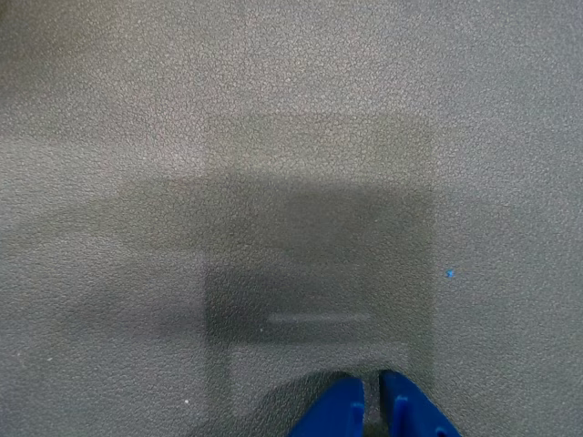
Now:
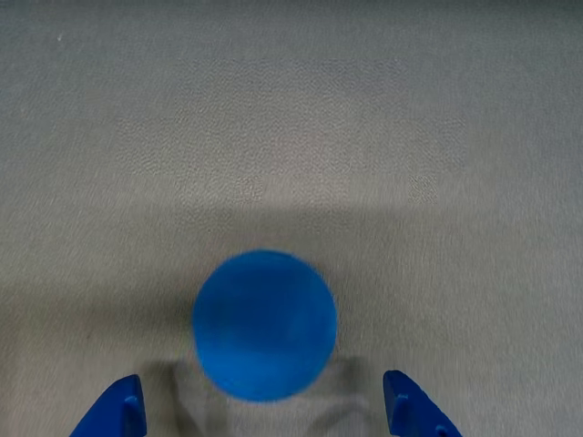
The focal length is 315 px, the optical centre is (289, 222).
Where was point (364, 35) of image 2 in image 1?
out of view
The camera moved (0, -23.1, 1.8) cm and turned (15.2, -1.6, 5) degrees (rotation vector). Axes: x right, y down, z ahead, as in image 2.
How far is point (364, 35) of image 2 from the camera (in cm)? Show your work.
Match in image 1: out of view, so can't triangulate
Depth ≈ 15.7 cm
